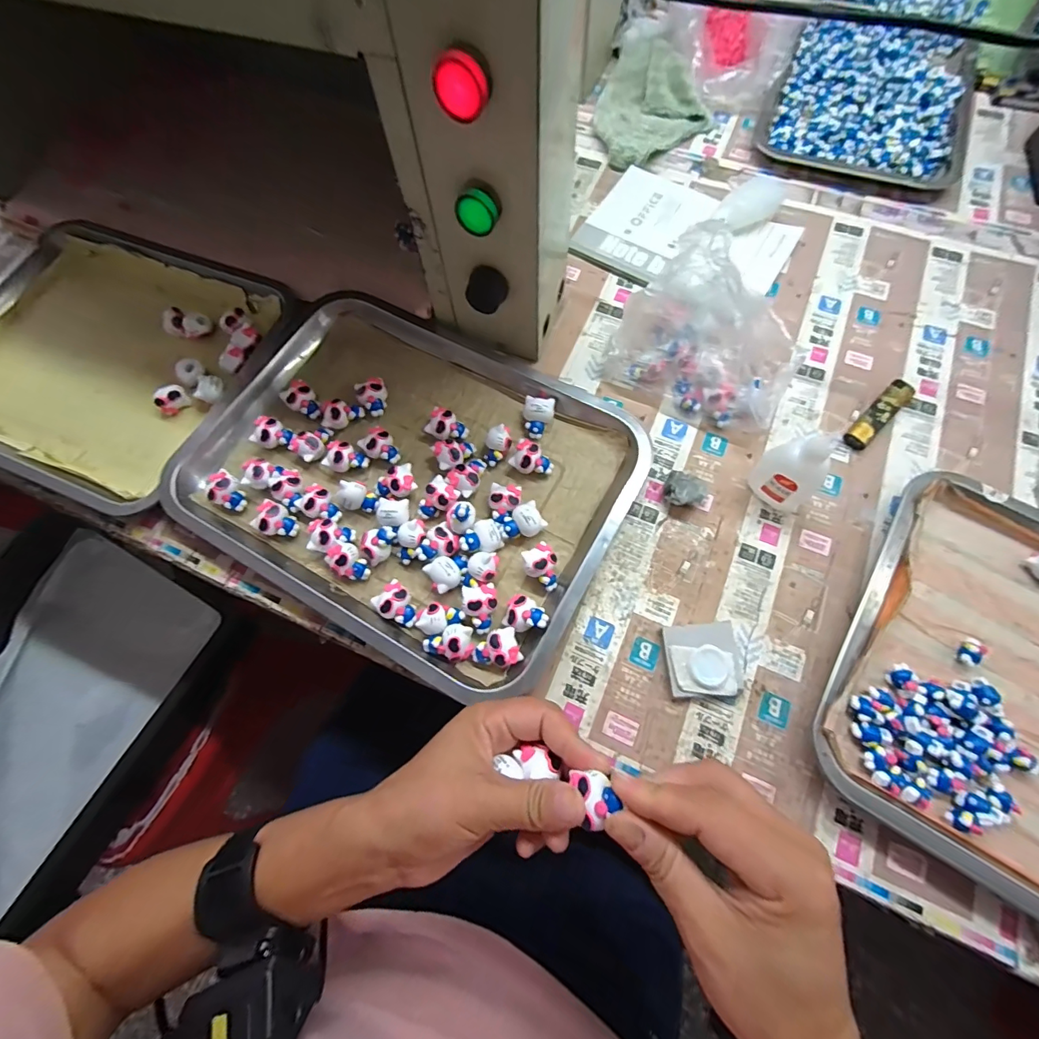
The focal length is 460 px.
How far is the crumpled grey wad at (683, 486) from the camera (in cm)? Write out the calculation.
Edges: (662, 488), (708, 488)
Physical span ≈ 3.8 cm
Span in the image = 708 - 662 = 46 px
Depth = focal length · physical span / span in the image = 460 · 3.8 / 46 = 38.0 cm
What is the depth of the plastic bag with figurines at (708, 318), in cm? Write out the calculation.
Edges: (760, 175), (760, 430)
Physical span ≈ 20.5 cm
Span in the image = 430 - 175 = 255 px
Depth = focal length · physical span / span in the image = 460 · 20.5 / 255 = 37.0 cm
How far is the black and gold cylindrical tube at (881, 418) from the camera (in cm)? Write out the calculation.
Edges: (847, 446), (909, 384)
Physical span ≈ 7.7 cm
Span in the image = √((909 - 847)² + (446 - 384)²) = 88 px
Depth = focal length · physical span / span in the image = 460 · 7.7 / 88 = 40.2 cm
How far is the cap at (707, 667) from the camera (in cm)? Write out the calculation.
Edges: (710, 644), (710, 690)
Physical span ≈ 3.2 cm
Span in the image = 690 - 644 = 46 px
Depth = focal length · physical span / span in the image = 460 · 3.2 / 46 = 32.0 cm
